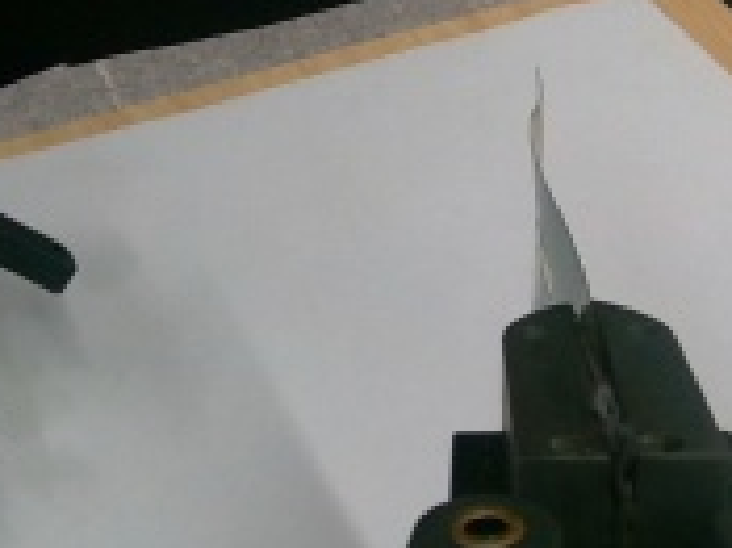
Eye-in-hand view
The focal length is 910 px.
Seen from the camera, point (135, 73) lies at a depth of 1533 millimeters.
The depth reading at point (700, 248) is 435 millimeters.
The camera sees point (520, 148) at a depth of 486 millimeters.
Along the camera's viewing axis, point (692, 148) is 480 millimeters out.
